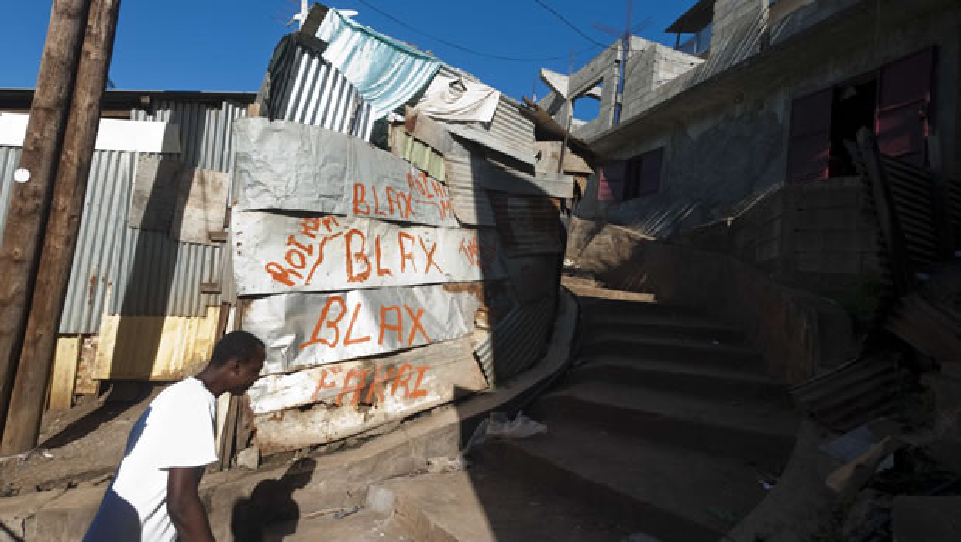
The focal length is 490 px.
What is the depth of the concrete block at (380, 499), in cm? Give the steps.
Edges: (364, 499), (396, 499)
Real span ≈ 24.2 cm
Span in pixels = 396 - 364 = 32 px
Depth = focal length · real span / span in pixels = 490 · 24.2 / 32 = 370.6 cm
